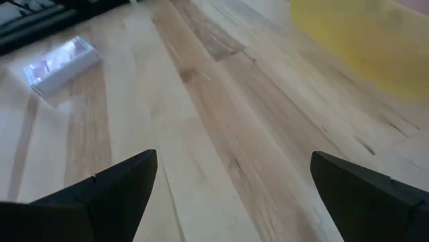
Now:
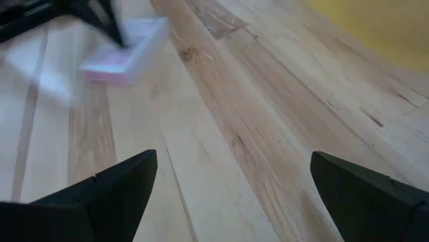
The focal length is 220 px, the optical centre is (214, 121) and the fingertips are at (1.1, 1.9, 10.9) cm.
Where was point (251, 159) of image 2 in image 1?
[247, 183]
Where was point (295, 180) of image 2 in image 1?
[291, 205]
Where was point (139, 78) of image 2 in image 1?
[139, 96]
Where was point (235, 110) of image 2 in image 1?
[233, 133]
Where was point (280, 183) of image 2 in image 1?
[276, 208]
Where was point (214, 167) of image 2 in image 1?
[211, 189]
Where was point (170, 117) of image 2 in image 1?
[168, 136]
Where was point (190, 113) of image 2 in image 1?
[188, 134]
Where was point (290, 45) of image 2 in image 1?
[287, 70]
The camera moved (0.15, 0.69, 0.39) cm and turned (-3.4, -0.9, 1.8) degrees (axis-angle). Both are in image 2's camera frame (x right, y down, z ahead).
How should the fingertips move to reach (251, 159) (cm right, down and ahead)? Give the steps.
In image 1: (247, 183)
Lens distortion: small
Corrected for the turn = (247, 183) rotated by (3.4, 0.9, -1.8) degrees = (252, 168)
Shift in y = 168 - 159 = 9 px, too small to triangulate
Estimated depth ≈ 15.1 cm
Right of the camera = (x - centre x) · depth / focal length = (251 - 214) · 15.1 / 220 = 2.5 cm
Down from the camera = (y - centre y) · depth / focal length = (159 - 121) · 15.1 / 220 = 2.6 cm
From the fingertips = (right, down, depth) - fingertips = (2.5, 2.6, 15.1) - (1.1, 1.9, 10.9) = (1.4, 0.7, 4.2) cm
Would the fingertips close on that exact spot? no
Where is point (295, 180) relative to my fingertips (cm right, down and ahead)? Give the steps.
In image 1: (291, 205)
Lens distortion: small
Corrected for the turn = (291, 205) rotated by (3.4, 0.9, -1.8) degrees = (296, 188)
Shift in y = 188 - 180 = 8 px, too small to triangulate
Estimated depth ≈ 13.6 cm
Right of the camera = (x - centre x) · depth / focal length = (295 - 214) · 13.6 / 220 = 5.0 cm
Down from the camera = (y - centre y) · depth / focal length = (180 - 121) · 13.6 / 220 = 3.6 cm
From the fingertips = (right, down, depth) - fingertips = (5.0, 3.6, 13.6) - (1.1, 1.9, 10.9) = (3.9, 1.7, 2.7) cm
Would the fingertips close on that exact spot? no
